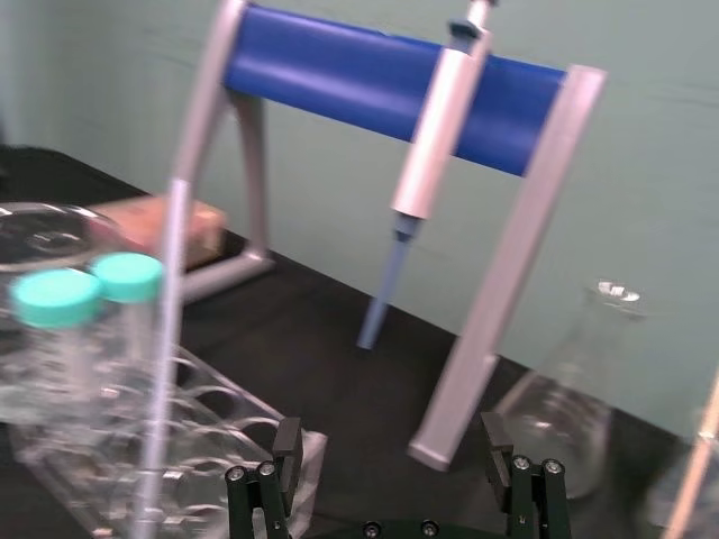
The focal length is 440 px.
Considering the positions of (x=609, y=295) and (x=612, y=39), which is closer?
(x=609, y=295)

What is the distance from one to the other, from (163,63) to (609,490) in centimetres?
107.6

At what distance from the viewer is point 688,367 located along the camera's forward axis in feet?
2.007

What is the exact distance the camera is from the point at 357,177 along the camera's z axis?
0.788 meters

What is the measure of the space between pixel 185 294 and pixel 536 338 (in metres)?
0.536

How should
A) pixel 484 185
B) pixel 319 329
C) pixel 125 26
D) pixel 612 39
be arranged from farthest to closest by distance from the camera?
pixel 125 26
pixel 484 185
pixel 612 39
pixel 319 329

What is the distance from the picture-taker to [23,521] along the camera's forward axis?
0.768 ft

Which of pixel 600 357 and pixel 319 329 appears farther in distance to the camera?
pixel 319 329

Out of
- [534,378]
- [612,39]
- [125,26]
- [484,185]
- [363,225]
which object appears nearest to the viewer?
[534,378]

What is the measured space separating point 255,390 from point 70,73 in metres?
1.196

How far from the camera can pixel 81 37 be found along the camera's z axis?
106.1 centimetres

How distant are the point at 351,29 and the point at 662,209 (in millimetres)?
479

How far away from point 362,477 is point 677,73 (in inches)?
22.80

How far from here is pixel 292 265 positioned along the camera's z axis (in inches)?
21.87

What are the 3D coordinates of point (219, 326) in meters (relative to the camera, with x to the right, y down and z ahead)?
(-0.136, 0.047, 0.417)

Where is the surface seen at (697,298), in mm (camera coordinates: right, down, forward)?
(442, 29, 582)

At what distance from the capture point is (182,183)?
0.770 feet

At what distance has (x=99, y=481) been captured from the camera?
9.42 inches

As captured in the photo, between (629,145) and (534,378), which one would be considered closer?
(534,378)

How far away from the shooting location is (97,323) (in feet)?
0.734

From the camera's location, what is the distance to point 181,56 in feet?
3.013

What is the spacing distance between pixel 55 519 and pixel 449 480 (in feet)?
0.784

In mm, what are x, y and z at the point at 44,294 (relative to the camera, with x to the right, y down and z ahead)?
(-150, 8, 205)
